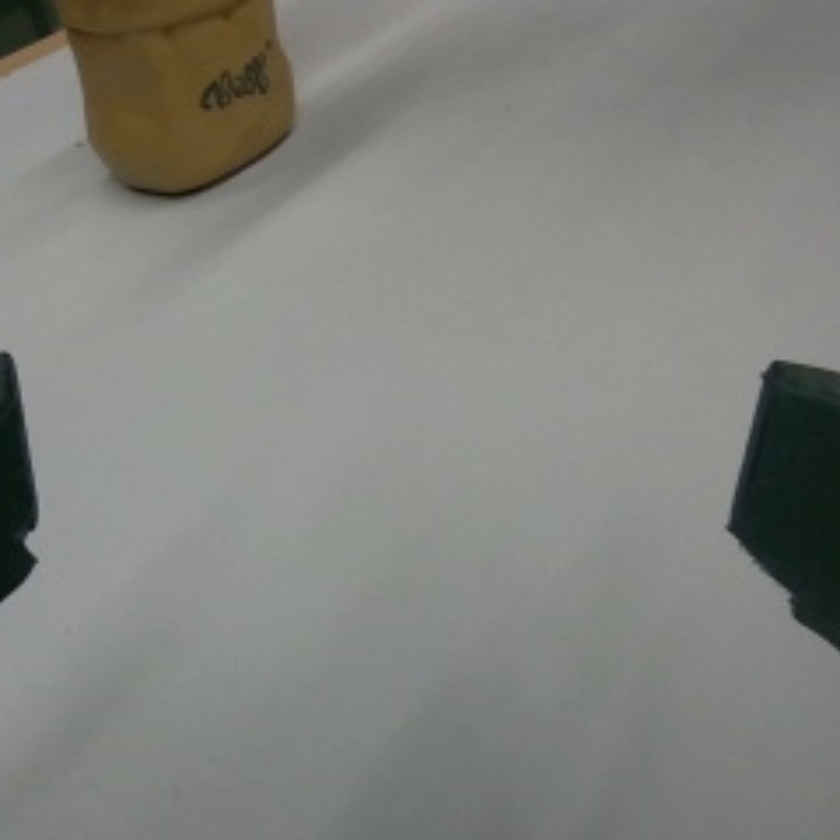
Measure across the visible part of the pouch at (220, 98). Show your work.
True span ≈ 8.1 cm
Edge pixels: (85, 98), (295, 98)
Span in pixels = 295 - 85 = 210 px
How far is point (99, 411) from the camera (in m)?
0.21
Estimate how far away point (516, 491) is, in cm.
17.2
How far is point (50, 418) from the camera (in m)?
0.21
